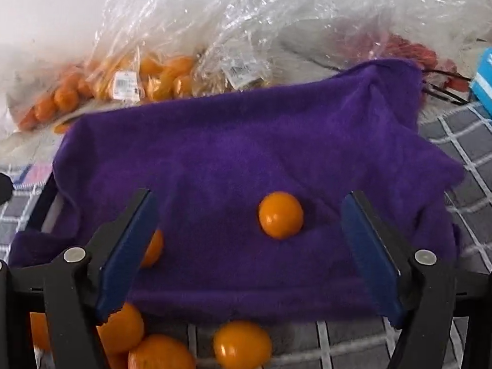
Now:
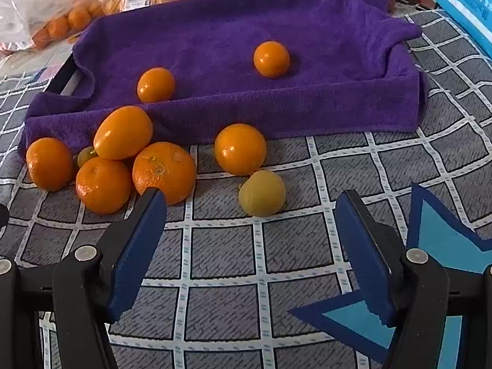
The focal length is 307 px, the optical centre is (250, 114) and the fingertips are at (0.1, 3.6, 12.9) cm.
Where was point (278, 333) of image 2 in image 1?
out of view
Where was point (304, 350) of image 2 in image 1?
out of view
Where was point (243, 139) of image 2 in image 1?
[246, 343]
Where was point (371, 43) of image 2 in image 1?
[403, 185]
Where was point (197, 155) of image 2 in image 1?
[195, 339]
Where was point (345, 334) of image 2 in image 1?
out of view
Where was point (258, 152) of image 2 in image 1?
[262, 354]
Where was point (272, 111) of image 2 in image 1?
[279, 310]
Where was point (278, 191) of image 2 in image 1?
out of view
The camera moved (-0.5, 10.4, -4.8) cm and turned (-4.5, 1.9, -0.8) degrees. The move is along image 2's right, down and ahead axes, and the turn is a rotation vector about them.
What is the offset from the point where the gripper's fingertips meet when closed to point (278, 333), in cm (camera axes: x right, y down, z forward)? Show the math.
In image 1: out of view, so can't triangulate
Depth ≈ 11.8 cm
Right of the camera ≈ 1.3 cm
Down from the camera ≈ 10.4 cm
Offset = (right, down, depth) - fingertips = (1.3, 10.4, 11.8) - (0.1, 3.6, 12.9) = (1.2, 6.8, -1.1) cm
Between the fingers? no
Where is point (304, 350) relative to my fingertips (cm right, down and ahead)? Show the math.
In image 1: out of view, so can't triangulate
Depth ≈ 11.0 cm
Right of the camera ≈ 2.5 cm
Down from the camera ≈ 11.0 cm
Offset = (right, down, depth) - fingertips = (2.5, 11.0, 11.0) - (0.1, 3.6, 12.9) = (2.4, 7.4, -1.9) cm
Between the fingers? no
